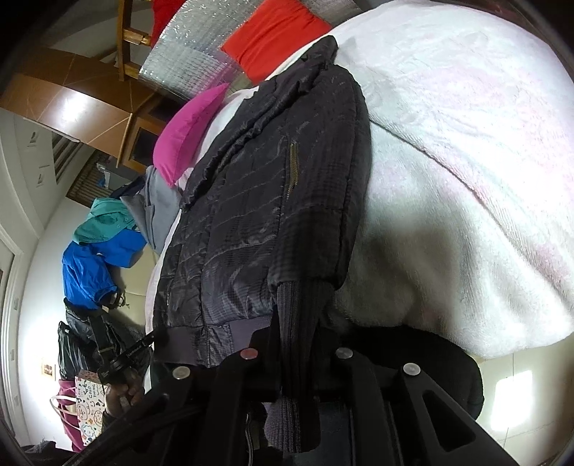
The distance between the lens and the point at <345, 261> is 12 cm.
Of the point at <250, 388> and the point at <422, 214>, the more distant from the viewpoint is the point at <422, 214>.
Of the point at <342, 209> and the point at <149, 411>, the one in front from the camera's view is the point at <149, 411>.
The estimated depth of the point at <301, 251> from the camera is 11 cm.
